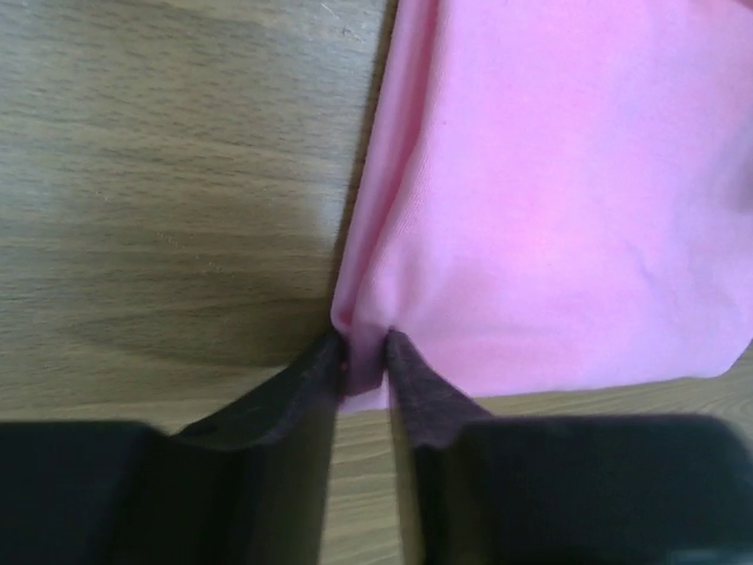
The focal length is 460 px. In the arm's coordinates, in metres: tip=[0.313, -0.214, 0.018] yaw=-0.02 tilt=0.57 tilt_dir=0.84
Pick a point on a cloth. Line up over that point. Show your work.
Cloth: at (553, 224)
Where the gripper would land: (361, 339)
Error right in the image ≈ 0.064 m
Error up in the image ≈ 0.032 m
Image right, in the arm's axes = (cos(yaw), sin(yaw)) = (cos(-0.02), sin(-0.02)) = (1.000, -0.020)
Image up, in the arm's axes = (-sin(yaw), cos(yaw)) = (0.020, 1.000)
Move = error right · image right + error up · image up = 0.064 · (1.000, -0.020) + 0.032 · (0.020, 1.000) = (0.065, 0.031) m
Target = tip + move = (0.313, -0.214) + (0.065, 0.031) = (0.378, -0.183) m
Distance to move = √(0.065² + 0.031²) = 0.072 m
Already lined up (within 0.02 m)? 0.072 ≥ 0.02, so no
